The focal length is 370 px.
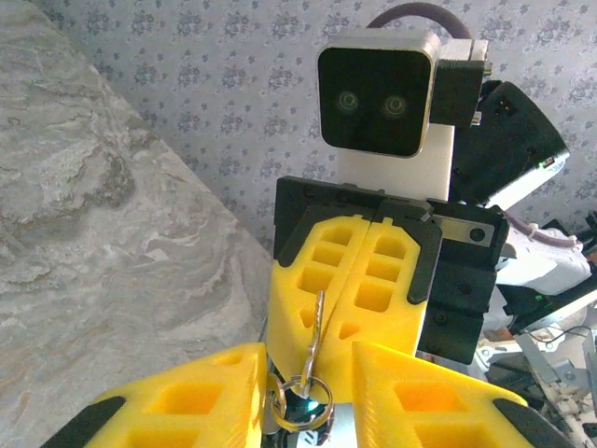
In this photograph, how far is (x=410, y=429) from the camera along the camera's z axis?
56 mm

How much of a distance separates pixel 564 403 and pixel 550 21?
8.516ft

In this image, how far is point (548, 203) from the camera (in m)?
0.68

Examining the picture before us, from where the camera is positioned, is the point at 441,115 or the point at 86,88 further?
the point at 86,88

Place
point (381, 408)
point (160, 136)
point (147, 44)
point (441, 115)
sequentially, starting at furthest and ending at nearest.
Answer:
1. point (160, 136)
2. point (147, 44)
3. point (441, 115)
4. point (381, 408)

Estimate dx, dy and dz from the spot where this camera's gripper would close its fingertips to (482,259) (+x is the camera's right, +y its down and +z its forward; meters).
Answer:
(0.069, -0.021, 0.045)

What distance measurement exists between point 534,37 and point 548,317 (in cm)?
45.4

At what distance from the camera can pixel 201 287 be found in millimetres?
546

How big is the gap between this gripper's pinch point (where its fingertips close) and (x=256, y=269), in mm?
604

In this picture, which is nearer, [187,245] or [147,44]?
[187,245]

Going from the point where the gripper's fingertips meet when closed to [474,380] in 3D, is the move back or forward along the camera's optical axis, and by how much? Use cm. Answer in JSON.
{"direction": "back", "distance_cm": 2.3}

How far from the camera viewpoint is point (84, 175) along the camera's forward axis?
0.48m

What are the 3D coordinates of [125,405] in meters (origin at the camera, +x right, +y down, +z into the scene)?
(-0.029, 0.031, 0.062)

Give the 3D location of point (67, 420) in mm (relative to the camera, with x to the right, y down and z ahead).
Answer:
(-200, 172, 317)

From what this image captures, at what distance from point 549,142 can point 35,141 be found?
1.737 feet

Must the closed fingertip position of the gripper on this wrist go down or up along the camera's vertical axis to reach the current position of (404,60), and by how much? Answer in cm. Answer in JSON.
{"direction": "up", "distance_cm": 8.3}

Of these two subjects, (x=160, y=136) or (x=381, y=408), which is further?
(x=160, y=136)

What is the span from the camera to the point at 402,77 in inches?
4.42

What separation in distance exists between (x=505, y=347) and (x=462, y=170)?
50.63 inches

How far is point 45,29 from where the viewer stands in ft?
1.92

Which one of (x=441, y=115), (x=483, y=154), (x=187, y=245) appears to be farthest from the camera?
(x=187, y=245)

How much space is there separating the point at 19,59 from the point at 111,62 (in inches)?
7.46

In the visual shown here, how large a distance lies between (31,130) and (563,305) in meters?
0.65

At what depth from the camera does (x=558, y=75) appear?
0.60 meters

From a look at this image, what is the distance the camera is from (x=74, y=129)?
51.3cm

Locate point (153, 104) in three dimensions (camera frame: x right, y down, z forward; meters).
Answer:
(-0.273, -0.229, 0.695)

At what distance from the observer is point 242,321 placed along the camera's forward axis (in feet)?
1.89
